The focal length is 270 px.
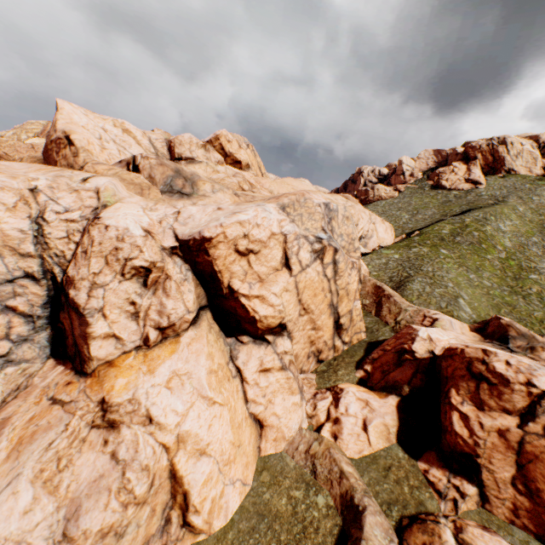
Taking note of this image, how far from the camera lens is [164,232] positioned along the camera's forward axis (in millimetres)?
20594

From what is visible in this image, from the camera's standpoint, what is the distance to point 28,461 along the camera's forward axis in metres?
12.4

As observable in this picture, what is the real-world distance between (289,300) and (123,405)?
12.2 metres

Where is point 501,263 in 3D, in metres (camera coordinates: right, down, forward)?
(34.42, -1.34, 40.88)

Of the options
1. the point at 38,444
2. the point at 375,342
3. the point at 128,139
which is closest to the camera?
the point at 38,444

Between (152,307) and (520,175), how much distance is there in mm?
94833

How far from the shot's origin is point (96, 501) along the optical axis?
38.5ft

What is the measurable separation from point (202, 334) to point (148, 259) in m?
6.28

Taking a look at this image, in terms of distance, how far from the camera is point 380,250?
45.1 m

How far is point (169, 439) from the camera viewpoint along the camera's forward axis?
14047 mm

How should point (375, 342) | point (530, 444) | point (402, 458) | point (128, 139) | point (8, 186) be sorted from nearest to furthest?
point (530, 444)
point (402, 458)
point (8, 186)
point (375, 342)
point (128, 139)

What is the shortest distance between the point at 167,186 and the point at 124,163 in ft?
17.1

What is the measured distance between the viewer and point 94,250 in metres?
18.0

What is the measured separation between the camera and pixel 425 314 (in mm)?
28969

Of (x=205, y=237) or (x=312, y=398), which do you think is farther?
(x=312, y=398)

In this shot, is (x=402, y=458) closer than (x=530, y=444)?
No

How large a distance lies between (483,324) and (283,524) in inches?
1054

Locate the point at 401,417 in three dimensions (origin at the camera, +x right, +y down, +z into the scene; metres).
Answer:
(9.14, 10.29, 19.31)

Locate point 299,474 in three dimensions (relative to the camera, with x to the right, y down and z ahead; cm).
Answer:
(161, 1214, 1636)

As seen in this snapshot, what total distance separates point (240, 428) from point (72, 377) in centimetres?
1115

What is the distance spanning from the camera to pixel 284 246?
21.3 metres

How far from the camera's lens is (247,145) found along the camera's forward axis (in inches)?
1855

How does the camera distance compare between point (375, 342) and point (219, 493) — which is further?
point (375, 342)
